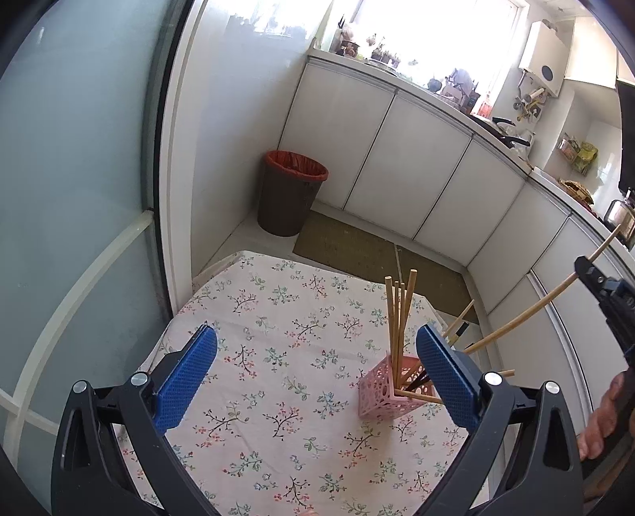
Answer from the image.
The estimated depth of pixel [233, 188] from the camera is 76.8 cm.
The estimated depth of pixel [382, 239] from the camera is 130.9 cm.
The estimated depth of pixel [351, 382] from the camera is 36.9 cm.
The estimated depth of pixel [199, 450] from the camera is 21.3 cm.
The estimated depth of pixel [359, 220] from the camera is 124.3 cm.
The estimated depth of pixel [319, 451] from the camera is 26.5 cm.
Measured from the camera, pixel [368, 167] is 105.6 cm away.
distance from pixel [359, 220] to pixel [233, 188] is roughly 68.6 cm
